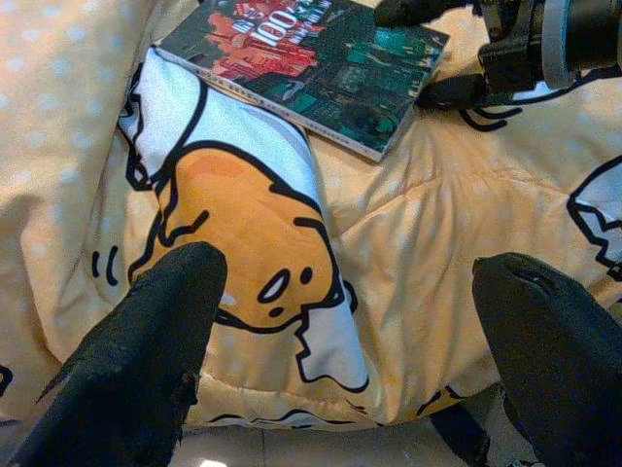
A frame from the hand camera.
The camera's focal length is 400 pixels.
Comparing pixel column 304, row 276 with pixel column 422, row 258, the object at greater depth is pixel column 422, row 258.
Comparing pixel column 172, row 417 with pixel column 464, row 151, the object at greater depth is pixel column 464, row 151.
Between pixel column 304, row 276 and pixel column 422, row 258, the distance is 10cm.
